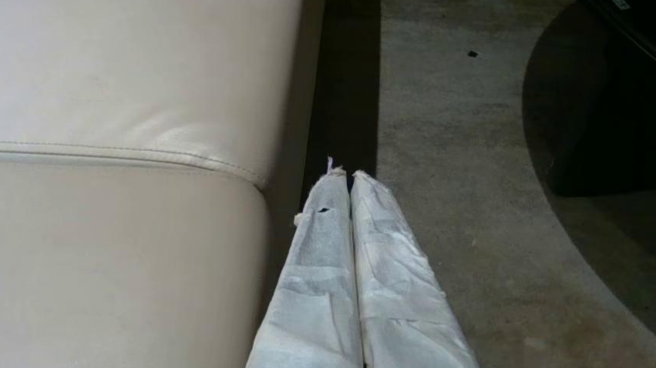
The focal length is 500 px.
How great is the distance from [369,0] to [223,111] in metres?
0.889

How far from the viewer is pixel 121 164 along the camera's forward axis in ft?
1.205

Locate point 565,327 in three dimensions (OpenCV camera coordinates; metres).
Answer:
(0.352, 0.215, 0.746)

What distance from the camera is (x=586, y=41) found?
1.102 metres

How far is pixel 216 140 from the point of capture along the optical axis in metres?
0.381

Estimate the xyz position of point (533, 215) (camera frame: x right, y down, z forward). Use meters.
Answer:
(0.345, 0.054, 0.858)

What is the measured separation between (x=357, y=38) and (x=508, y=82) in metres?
0.328

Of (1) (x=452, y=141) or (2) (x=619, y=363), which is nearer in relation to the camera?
(2) (x=619, y=363)

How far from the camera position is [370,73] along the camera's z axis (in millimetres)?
1049

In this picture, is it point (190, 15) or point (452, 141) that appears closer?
point (190, 15)

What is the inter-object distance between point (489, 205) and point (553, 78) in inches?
13.96

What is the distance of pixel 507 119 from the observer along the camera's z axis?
0.979 meters

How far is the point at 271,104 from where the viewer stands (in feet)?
1.364

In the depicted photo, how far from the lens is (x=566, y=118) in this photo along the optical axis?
3.219 feet

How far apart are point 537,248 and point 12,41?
0.768 metres

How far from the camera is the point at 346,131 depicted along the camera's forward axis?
0.959 metres

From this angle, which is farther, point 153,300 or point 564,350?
point 564,350

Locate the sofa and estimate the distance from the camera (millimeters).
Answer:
[38, 161], 372 millimeters
